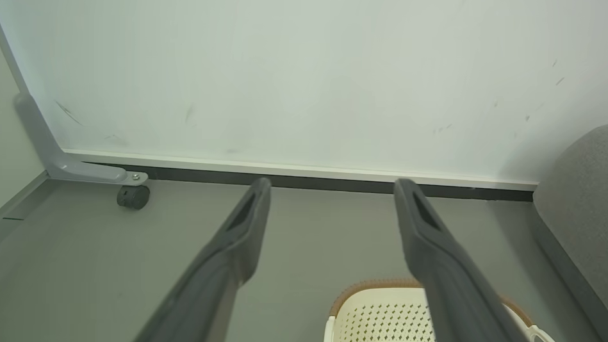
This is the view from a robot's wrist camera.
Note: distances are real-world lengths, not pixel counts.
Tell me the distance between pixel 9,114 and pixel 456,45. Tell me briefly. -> Just about 0.861 m.
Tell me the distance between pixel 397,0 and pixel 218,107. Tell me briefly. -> Just about 0.415 m.
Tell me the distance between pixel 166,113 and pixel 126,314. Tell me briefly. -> Just about 0.403 m.
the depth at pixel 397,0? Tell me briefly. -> Pixel 397,0 sits about 0.549 m away.
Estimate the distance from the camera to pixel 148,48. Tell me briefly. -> Approximately 0.620 m.
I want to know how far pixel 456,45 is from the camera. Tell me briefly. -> Somewhere near 0.588 m.
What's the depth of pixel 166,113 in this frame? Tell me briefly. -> Around 0.700 m.
